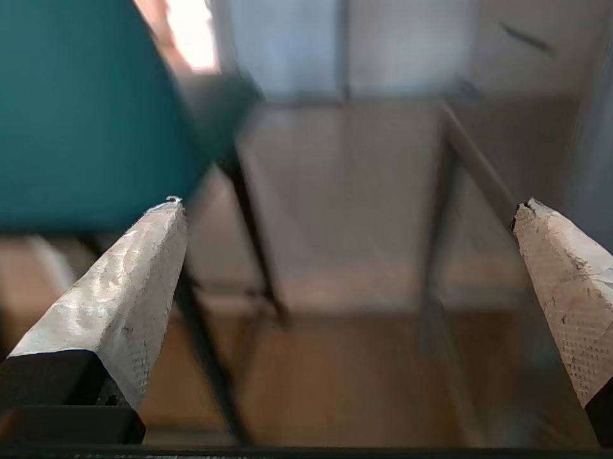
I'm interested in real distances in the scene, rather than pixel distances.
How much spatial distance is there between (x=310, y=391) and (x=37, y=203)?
26.56 inches

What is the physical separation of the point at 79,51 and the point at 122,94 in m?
0.040

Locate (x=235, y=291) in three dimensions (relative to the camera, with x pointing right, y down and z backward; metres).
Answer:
(-0.196, 0.176, -1.164)

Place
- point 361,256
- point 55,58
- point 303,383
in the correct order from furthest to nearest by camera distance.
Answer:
1. point 361,256
2. point 303,383
3. point 55,58

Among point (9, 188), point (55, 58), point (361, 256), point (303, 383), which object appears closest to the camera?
point (55, 58)

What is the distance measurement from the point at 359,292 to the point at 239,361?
0.367 meters

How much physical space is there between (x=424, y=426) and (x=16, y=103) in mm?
821

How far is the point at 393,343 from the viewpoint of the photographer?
97.6 centimetres

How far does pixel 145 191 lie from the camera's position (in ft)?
1.281

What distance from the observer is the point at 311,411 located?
846mm

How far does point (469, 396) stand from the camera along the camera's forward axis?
84.6 centimetres

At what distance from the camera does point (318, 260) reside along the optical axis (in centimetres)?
124.1

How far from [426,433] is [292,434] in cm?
26.2

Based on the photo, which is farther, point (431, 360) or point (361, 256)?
point (361, 256)

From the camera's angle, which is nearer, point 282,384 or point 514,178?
point 514,178

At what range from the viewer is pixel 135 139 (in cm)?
35.6

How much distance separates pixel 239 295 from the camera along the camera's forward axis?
115.0 cm

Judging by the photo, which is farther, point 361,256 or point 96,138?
point 361,256

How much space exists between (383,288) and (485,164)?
2.313 ft

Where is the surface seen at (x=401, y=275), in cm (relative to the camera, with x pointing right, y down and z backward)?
(26.9, 13.2, -116.1)

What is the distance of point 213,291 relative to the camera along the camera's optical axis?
46.14 inches

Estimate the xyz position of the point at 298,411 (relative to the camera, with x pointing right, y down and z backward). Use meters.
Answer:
(-0.016, 0.378, -0.848)

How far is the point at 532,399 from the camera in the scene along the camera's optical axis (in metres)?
0.381
